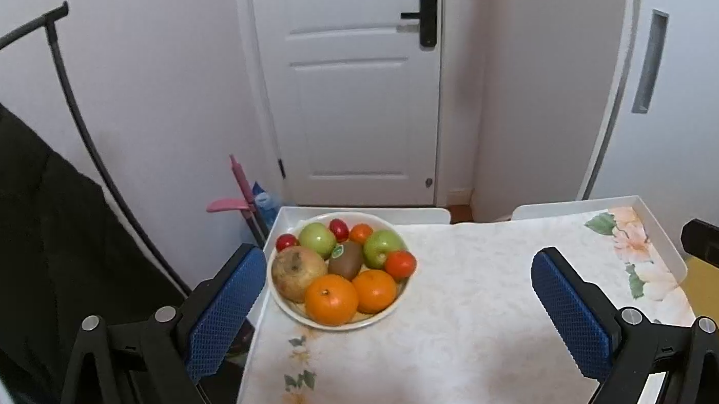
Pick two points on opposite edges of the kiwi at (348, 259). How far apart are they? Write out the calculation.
Physical size ≈ 4.2 cm
Endpoints: (331, 254), (362, 264)
Size in the image = √((362 - 331)² + (264 - 254)²) = 33 px
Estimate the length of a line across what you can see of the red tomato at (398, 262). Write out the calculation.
Physical size ≈ 3.8 cm
Endpoints: (388, 254), (412, 274)
Size in the image = √((412 - 388)² + (274 - 254)²) = 31 px
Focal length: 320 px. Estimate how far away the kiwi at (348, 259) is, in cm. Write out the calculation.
Distance = focal length × physical size / size in the image = 320 × 4.2 / 33 = 40.7 cm
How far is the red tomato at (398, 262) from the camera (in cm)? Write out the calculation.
Distance = focal length × physical size / size in the image = 320 × 3.8 / 31 = 39.2 cm
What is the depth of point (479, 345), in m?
0.319
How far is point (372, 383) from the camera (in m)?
0.282
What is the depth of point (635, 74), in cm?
42.3
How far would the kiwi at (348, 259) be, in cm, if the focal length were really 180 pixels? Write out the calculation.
Distance = focal length × physical size / size in the image = 180 × 4.2 / 33 = 22.9 cm
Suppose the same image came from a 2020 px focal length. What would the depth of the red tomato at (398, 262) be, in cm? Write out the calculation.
Distance = focal length × physical size / size in the image = 2020 × 3.8 / 31 = 247.6 cm
